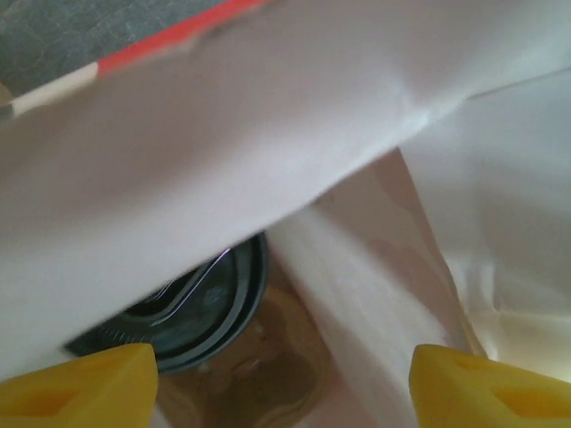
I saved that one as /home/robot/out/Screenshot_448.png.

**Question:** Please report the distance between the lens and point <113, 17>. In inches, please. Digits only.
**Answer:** 10.1

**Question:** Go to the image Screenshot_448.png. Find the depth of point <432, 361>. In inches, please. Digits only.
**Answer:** 3.2

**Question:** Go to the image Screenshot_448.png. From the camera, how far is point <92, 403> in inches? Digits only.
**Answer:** 2.5

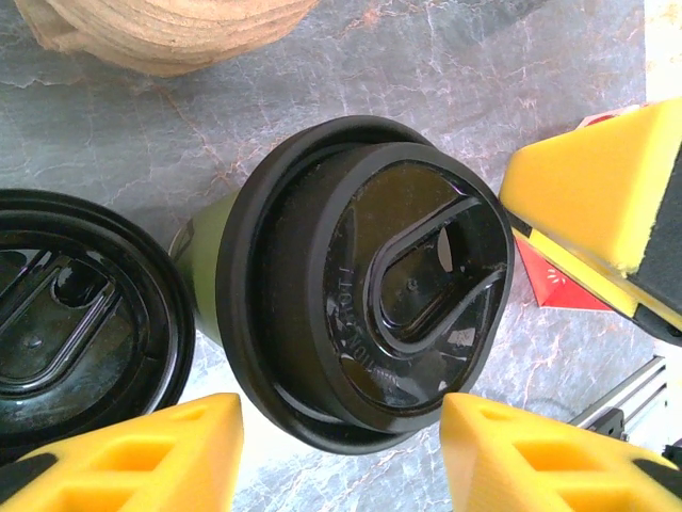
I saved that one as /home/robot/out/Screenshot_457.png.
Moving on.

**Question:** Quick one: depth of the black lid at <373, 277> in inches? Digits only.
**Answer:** 3.9

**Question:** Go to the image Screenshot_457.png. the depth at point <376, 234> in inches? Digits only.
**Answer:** 4.0

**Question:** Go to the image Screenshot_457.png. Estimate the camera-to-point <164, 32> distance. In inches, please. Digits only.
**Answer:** 4.7

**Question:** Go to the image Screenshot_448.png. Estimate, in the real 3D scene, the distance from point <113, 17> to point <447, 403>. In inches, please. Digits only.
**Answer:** 11.3

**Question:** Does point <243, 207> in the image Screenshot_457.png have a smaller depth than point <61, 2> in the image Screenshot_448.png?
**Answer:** Yes

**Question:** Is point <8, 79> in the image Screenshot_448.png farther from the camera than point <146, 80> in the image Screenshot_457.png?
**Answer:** Yes

